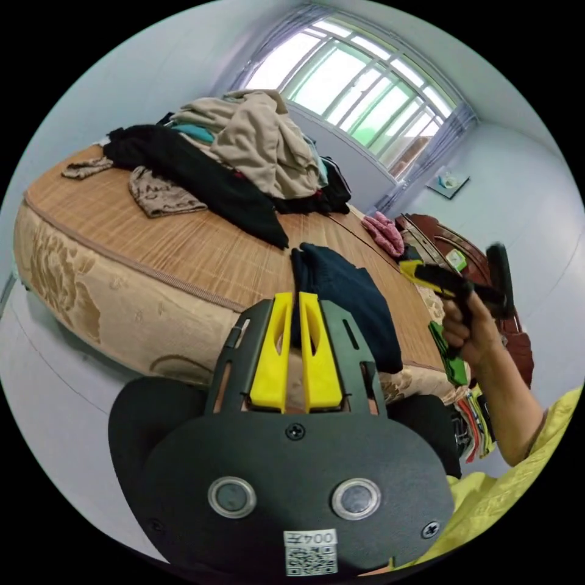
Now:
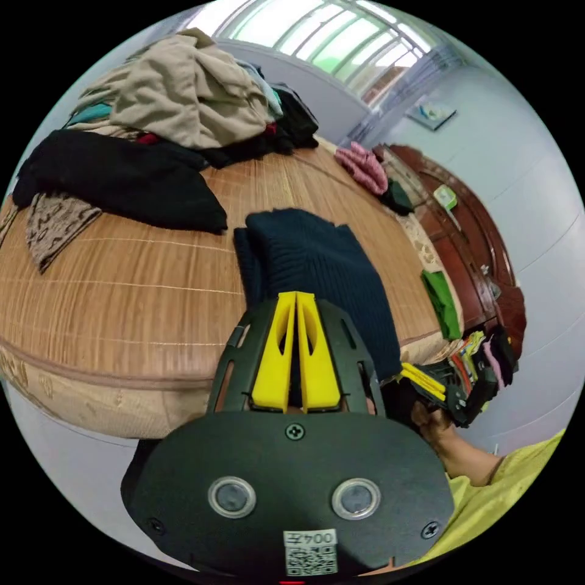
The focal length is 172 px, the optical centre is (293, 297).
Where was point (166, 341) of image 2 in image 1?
[245, 286]
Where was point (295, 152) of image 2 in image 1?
[331, 214]
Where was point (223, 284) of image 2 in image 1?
[283, 275]
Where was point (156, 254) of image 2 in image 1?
[245, 245]
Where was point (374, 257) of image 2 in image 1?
[385, 297]
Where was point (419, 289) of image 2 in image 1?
[425, 332]
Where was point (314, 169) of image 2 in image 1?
[345, 229]
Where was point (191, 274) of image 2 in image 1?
[265, 263]
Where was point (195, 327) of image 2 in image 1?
[264, 287]
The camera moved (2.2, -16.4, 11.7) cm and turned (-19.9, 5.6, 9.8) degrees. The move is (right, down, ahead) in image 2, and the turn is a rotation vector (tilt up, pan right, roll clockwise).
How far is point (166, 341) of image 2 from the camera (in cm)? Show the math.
Match in image 1: (245, 286)
Lens distortion: too large to triangulate
Depth by eye: about 17.5 cm
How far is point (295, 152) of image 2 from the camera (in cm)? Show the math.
Match in image 1: (331, 214)
Lens distortion: too large to triangulate
Depth by eye: about 68.5 cm
